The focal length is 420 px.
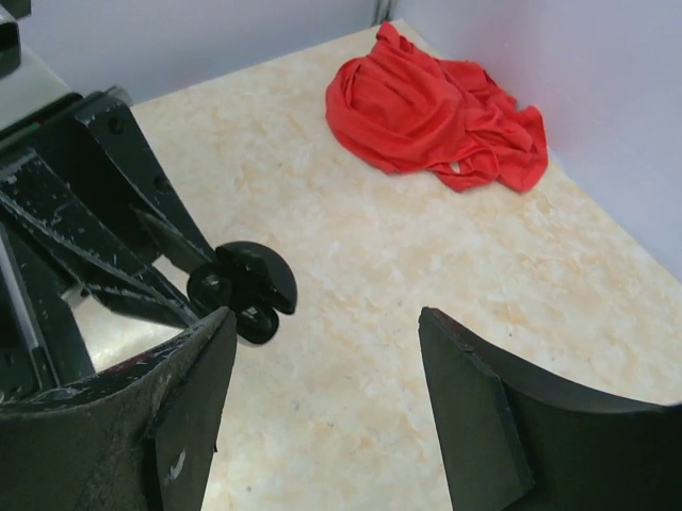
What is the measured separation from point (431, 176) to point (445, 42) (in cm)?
31.2

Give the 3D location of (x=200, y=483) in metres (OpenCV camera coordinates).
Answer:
(-0.037, 0.060, 0.110)

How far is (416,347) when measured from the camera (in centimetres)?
49.7

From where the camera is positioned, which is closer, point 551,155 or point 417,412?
point 417,412

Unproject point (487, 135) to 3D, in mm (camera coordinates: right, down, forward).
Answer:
(226, -190, 640)

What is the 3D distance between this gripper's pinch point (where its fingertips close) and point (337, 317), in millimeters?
360

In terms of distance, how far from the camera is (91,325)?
18.59 inches

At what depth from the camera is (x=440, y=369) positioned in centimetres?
12.1

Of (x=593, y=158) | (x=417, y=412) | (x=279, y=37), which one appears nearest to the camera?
(x=417, y=412)

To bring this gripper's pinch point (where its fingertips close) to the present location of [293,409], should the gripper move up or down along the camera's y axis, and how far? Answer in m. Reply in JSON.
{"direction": "down", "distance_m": 0.143}

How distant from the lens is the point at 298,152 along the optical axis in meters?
0.621

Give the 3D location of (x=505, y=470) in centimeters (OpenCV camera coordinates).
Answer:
(3.1, 4.0, 7.8)

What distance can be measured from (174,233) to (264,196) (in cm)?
37.9

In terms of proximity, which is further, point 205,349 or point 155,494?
point 205,349

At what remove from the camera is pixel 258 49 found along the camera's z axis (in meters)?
0.747

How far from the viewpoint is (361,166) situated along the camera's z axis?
2.033ft

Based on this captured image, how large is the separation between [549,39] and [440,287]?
399 millimetres

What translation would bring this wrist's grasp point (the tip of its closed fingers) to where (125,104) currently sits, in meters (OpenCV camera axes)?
(-0.094, -0.090, 0.038)

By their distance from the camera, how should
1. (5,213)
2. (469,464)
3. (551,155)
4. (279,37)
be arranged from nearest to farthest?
(469,464) < (5,213) < (551,155) < (279,37)

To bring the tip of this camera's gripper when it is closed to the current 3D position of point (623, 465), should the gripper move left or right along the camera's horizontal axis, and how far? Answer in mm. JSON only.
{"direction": "right", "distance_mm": 39}

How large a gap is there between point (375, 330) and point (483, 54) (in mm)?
520

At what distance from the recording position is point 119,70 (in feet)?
2.094

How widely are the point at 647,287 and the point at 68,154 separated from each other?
0.672m

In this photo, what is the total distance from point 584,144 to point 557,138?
45 millimetres

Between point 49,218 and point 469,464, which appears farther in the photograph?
point 49,218

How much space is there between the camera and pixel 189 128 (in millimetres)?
623

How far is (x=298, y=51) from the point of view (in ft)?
2.404
